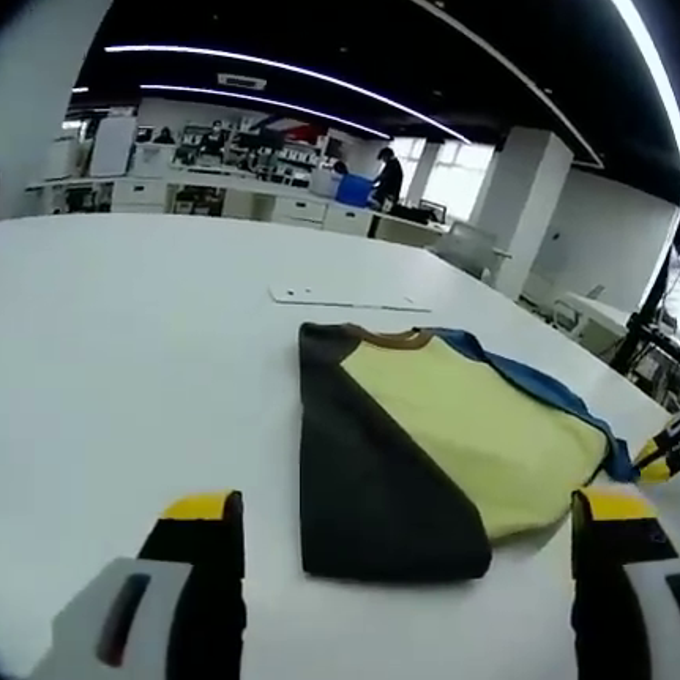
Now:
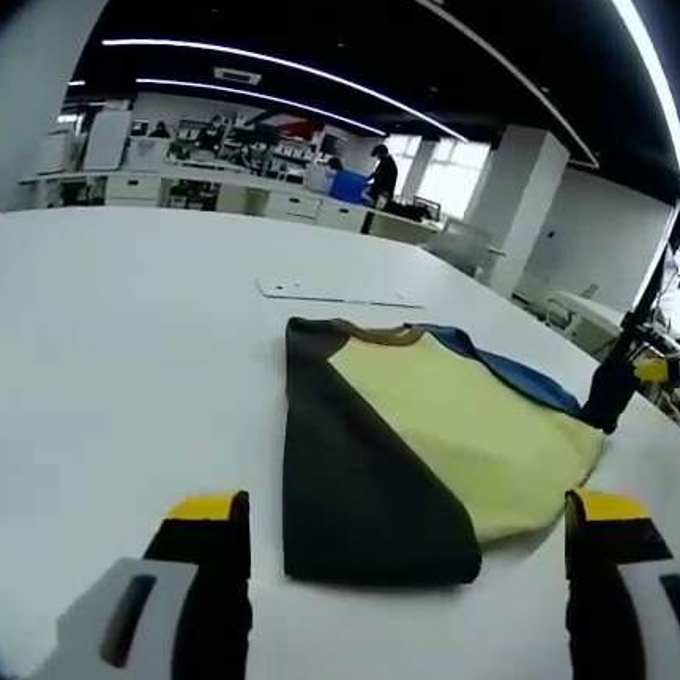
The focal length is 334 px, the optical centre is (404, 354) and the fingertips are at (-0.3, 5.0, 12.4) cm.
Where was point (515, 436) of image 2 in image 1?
[523, 437]
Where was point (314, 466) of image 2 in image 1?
[329, 468]
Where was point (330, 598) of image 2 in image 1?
[345, 594]
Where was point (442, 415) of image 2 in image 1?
[452, 417]
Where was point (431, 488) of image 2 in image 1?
[443, 488]
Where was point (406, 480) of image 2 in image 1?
[418, 480]
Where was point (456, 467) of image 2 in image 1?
[467, 468]
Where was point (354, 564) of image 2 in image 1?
[369, 561]
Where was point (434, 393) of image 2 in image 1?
[444, 396]
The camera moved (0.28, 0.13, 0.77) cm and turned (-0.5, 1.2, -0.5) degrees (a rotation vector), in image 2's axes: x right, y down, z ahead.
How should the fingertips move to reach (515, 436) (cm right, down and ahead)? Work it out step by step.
Match in image 1: (523, 437)
Lens distortion: small
Corrected for the turn = (523, 437) rotated by (0.5, -1.2, 0.5) degrees = (514, 434)
Disparity in y = 434 − 436 = -2 px, too small to triangulate
Depth ≈ 30.5 cm
Right of the camera ≈ 10.8 cm
Down from the camera ≈ 7.9 cm
Offset = (right, down, depth) − fingertips = (10.8, 7.9, 30.5) − (-0.3, 5.0, 12.4) = (11.1, 2.9, 18.1) cm
Is that point where the fingertips would close? no
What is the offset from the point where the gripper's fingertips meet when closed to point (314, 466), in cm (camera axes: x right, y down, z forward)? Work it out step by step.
Match in image 1: (329, 468)
Lens distortion: small
Corrected for the turn = (329, 468) rotated by (0.5, -1.2, 0.5) degrees = (321, 465)
Disparity in x = 321 − 314 = 7 px, too small to triangulate
Depth ≈ 19.5 cm
Right of the camera ≈ -5.6 cm
Down from the camera ≈ 7.0 cm
Offset = (right, down, depth) − fingertips = (-5.6, 7.0, 19.5) − (-0.3, 5.0, 12.4) = (-5.3, 2.0, 7.1) cm
Is that point where the fingertips would close? no
